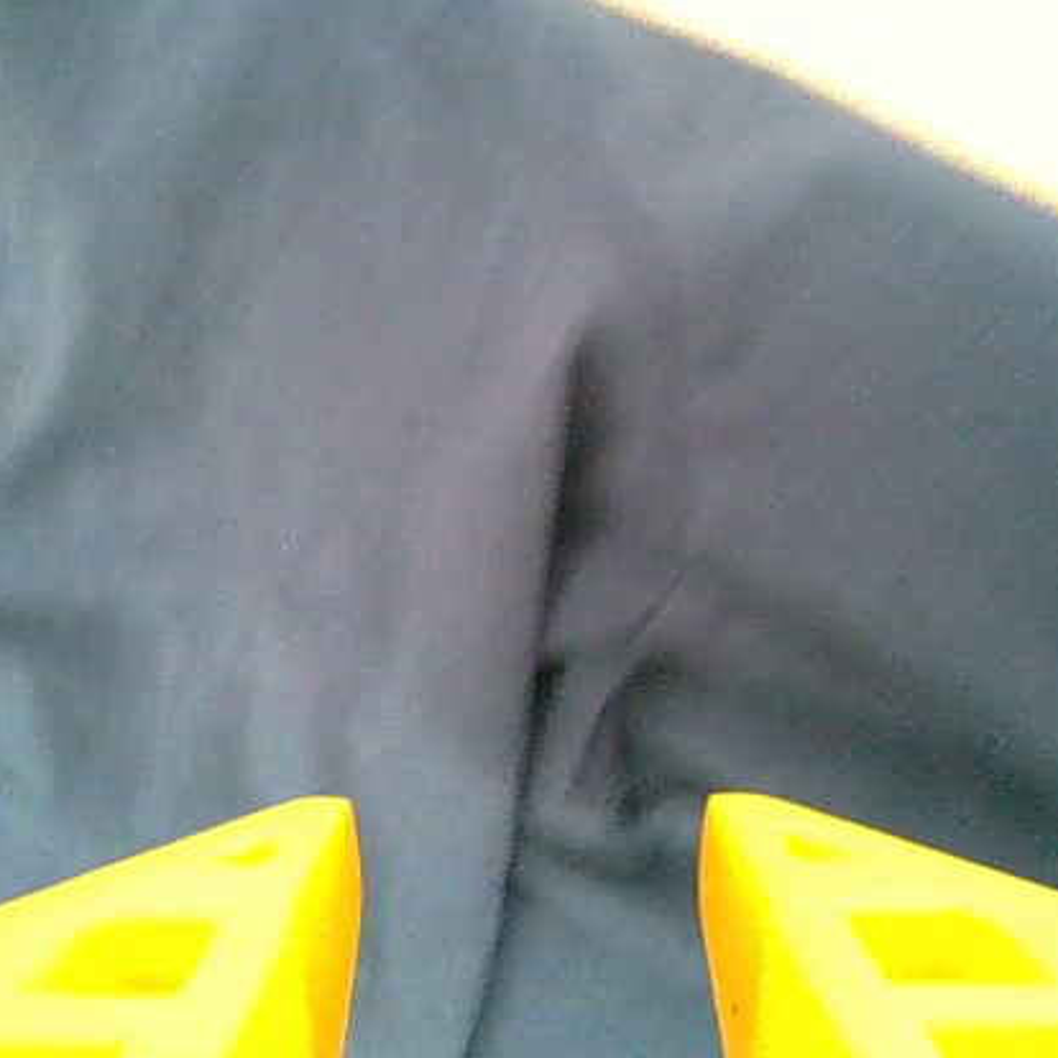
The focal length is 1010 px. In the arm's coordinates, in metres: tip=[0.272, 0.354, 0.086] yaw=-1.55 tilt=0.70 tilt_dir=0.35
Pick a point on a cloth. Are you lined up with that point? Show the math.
Cloth: at (310, 359)
Where the gripper would land if lowered vertically: (635, 782)
Error right in the picture: about -0.059 m
Error up in the picture: about 0.075 m
Picture right, in the arm's axes = (cos(yaw), sin(yaw)) = (cos(-1.55), sin(-1.55)) = (0.021, -1.000)
Picture up, in the arm's axes = (-sin(yaw), cos(yaw)) = (1.000, 0.021)
Move = error right * picture right + error up * picture up = -0.059 * (0.021, -1.000) + 0.075 * (1.000, 0.021) = (0.074, 0.061) m
Goal = tip + move = (0.272, 0.354) + (0.074, 0.061) = (0.346, 0.415) m
Length of the move = sqrt(0.074^2 + 0.061^2) = 0.096 m
Lined up (within 0.02 m)? 0.096 >= 0.02, so no
